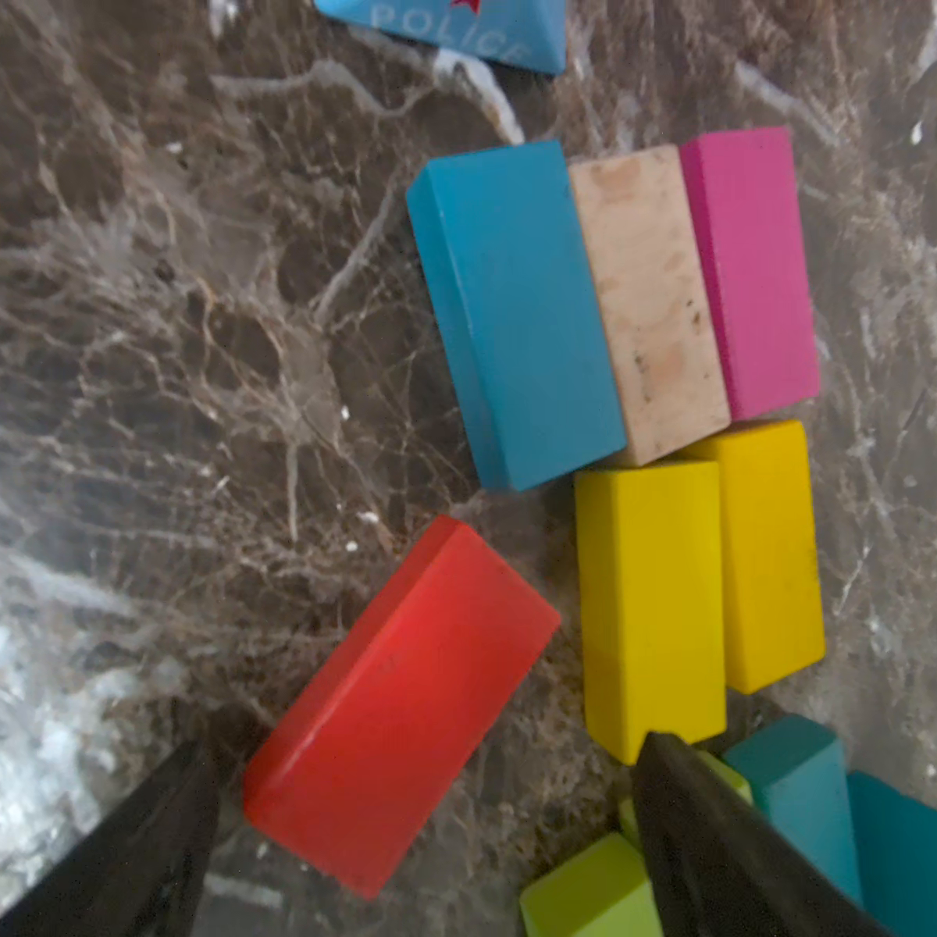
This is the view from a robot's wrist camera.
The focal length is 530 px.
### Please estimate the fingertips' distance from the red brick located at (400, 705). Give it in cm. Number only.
1.2

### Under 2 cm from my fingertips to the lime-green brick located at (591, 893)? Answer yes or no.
No

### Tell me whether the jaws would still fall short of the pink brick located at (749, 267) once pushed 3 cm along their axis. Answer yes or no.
Yes

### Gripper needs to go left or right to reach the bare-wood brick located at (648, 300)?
right

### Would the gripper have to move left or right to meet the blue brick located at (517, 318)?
right

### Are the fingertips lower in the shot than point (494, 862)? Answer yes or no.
No

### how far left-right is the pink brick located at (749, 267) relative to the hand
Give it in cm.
7.3 to the right

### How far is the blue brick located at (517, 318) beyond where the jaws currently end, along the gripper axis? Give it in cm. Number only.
4.0

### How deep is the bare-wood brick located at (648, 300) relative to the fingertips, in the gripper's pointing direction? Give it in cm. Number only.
5.3

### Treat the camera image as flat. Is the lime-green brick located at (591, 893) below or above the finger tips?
Below

